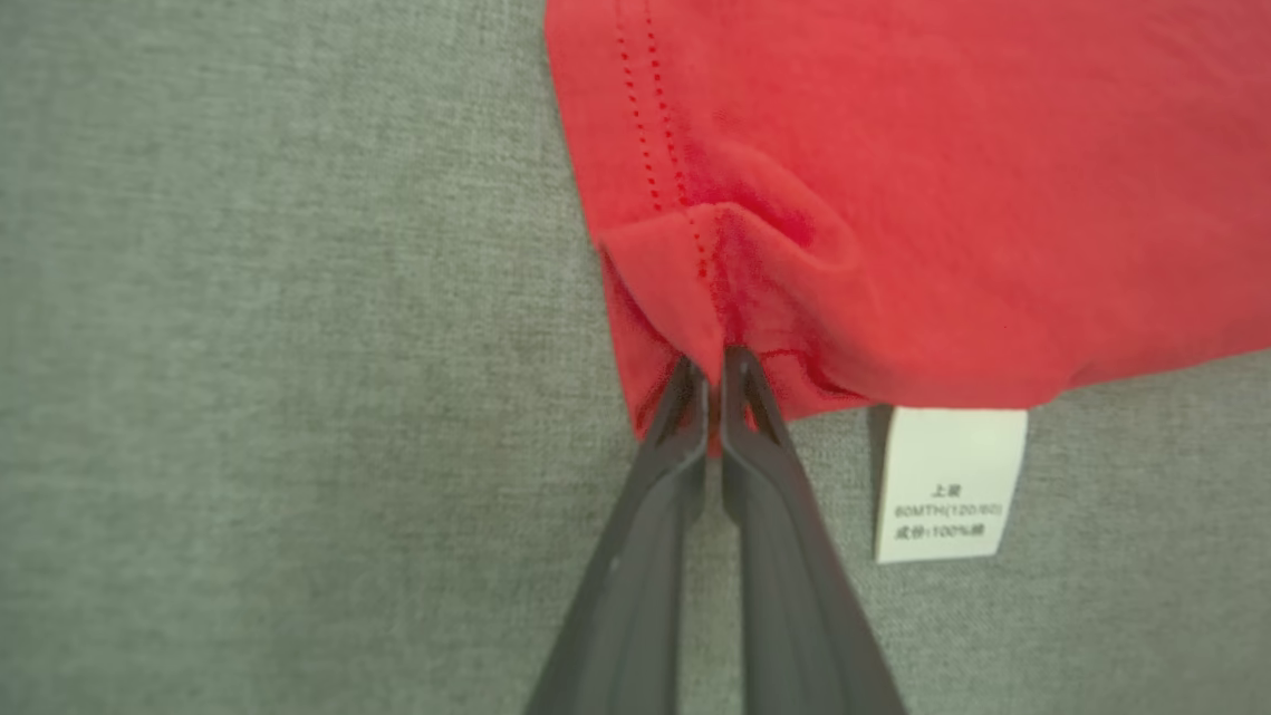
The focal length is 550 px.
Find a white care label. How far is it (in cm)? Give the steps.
Pixel: (950, 483)
Edges: (949, 559), (953, 409)
Span in the image = √((953 − 949)² + (559 − 409)²) = 150 px
Real span ≈ 2.7 cm
Depth = focal length × real span / span in the image = 550 × 2.7 / 150 = 9.9 cm
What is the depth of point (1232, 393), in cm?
11.8
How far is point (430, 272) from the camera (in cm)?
8.5
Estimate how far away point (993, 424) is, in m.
0.101
